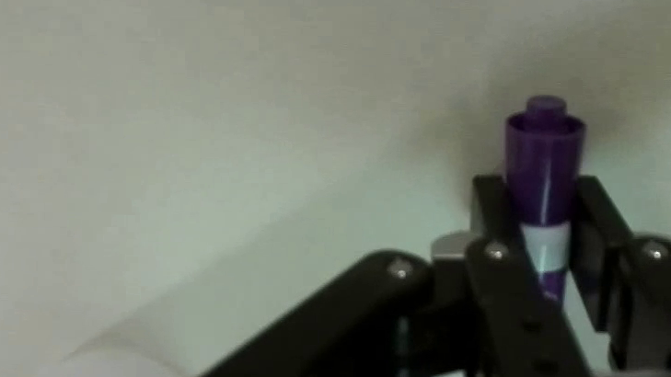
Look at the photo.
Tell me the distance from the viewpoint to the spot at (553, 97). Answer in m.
The camera is 0.156 m from the spot at (553, 97).
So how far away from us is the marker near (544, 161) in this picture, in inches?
Roughly 5.8 in.
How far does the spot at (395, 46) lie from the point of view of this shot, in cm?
16.5 cm.
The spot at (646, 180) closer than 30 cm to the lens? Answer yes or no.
Yes
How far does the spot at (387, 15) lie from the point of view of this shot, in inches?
6.4 in from the camera.
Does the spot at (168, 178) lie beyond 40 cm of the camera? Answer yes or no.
No
